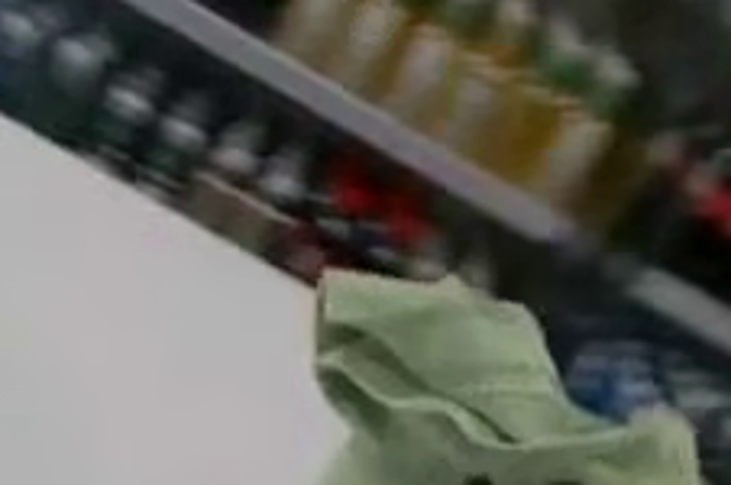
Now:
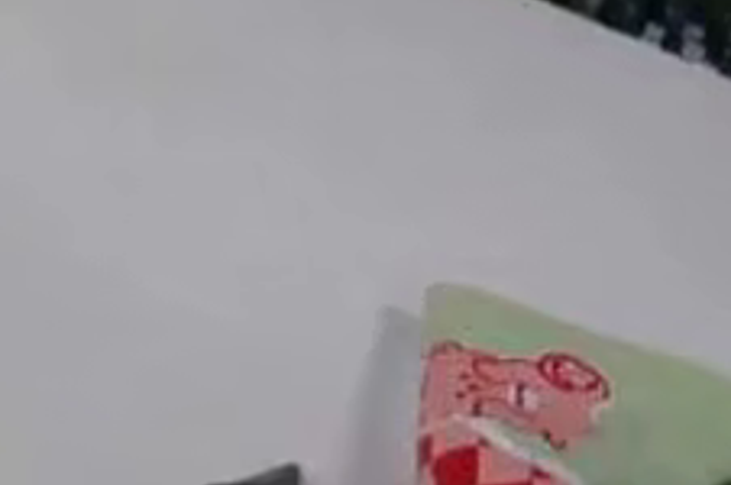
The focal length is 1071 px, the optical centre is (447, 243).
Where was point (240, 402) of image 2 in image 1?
out of view
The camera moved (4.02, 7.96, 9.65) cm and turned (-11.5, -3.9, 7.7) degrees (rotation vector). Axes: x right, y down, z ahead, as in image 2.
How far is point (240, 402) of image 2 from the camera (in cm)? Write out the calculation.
In image 1: out of view, so can't triangulate
Depth by eye ~ 24.9 cm
